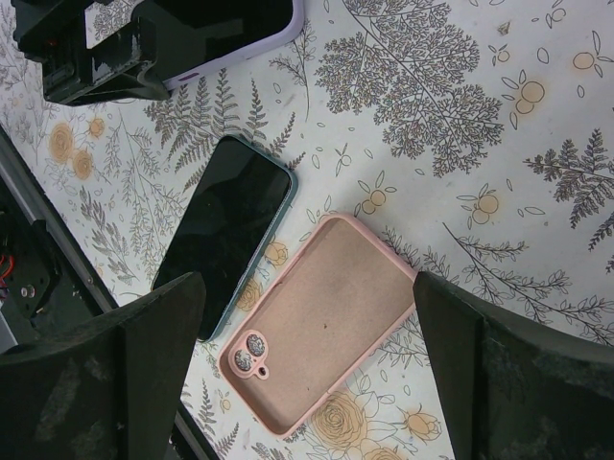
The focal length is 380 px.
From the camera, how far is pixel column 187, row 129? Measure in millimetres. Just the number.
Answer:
293
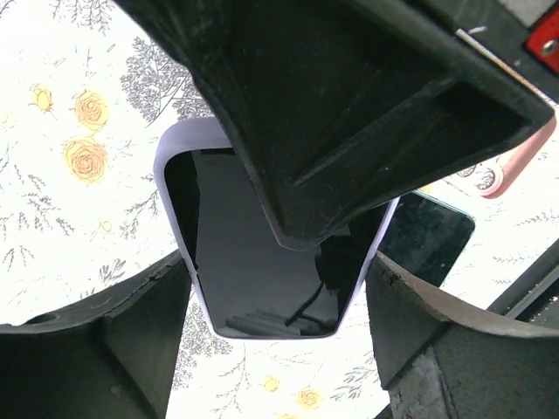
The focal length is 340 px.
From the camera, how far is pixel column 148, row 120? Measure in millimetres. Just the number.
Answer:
255
